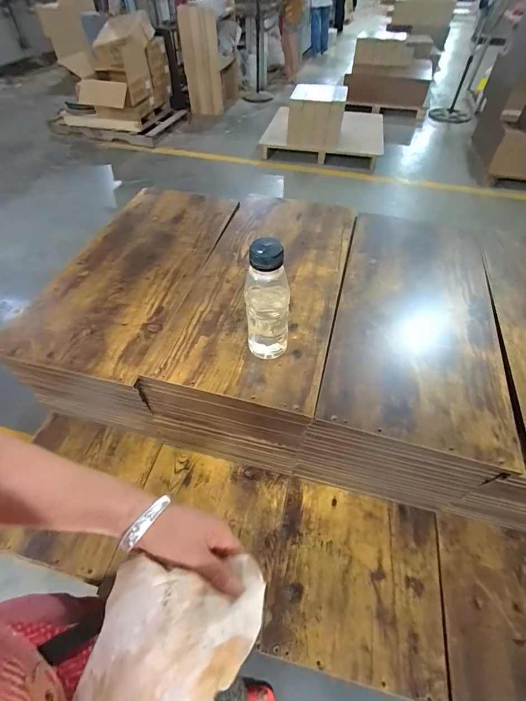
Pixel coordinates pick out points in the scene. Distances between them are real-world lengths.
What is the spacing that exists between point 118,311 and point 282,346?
1.047ft

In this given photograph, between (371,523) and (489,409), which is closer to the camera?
(489,409)

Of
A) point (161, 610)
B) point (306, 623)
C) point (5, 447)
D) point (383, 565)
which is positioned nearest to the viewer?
point (161, 610)

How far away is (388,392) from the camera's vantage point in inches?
19.38

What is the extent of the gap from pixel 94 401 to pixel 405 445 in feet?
1.836

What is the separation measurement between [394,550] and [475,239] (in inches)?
26.23

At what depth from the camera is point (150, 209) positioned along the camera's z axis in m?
0.814

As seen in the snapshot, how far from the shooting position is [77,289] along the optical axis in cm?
63.9

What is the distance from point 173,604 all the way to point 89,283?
590mm

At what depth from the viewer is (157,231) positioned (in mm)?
777

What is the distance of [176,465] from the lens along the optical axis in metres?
0.671

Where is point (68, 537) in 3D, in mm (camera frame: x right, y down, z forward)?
(-345, 333, 577)

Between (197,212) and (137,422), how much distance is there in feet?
1.721

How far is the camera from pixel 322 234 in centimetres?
72.9

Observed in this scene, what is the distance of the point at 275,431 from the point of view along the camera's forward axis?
0.533 m

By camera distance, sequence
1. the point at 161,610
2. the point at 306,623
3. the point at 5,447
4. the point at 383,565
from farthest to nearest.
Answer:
the point at 383,565 → the point at 306,623 → the point at 5,447 → the point at 161,610

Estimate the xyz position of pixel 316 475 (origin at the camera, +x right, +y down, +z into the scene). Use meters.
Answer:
(0.103, 0.242, 0.628)

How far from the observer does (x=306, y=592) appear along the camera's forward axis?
53.9 cm

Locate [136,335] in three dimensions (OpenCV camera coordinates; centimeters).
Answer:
(-22.0, -2.6, 56.4)

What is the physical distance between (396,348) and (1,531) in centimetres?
77.5

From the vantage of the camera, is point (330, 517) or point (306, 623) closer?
point (306, 623)

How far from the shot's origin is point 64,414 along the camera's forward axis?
73.3 cm

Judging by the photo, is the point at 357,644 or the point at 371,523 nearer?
the point at 357,644
